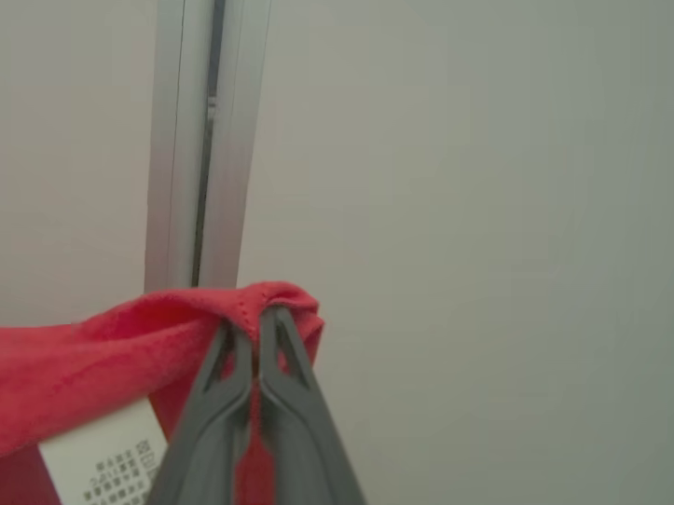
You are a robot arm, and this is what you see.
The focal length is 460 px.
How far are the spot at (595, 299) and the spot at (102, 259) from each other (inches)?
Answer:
Estimated: 13.3 in.
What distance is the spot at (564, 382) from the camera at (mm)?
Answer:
Depth: 326 mm.
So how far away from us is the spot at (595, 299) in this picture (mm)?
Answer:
The camera is 316 mm from the spot at (595, 299).
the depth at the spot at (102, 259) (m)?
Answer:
The spot at (102, 259) sits about 0.326 m away.
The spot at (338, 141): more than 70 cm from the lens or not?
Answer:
nope
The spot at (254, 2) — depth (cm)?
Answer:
It's 29.6 cm away.
